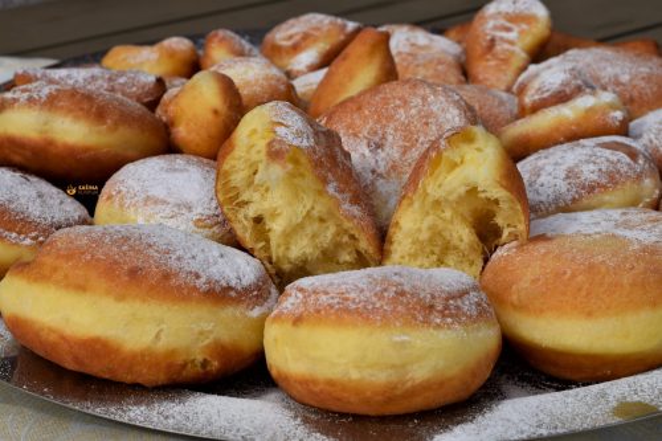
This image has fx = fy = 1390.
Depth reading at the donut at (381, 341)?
516 mm.
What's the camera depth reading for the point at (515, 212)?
592 mm.
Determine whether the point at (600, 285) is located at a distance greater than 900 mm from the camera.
No.
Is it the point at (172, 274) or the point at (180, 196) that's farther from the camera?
The point at (180, 196).
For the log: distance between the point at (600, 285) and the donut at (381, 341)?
99 mm.
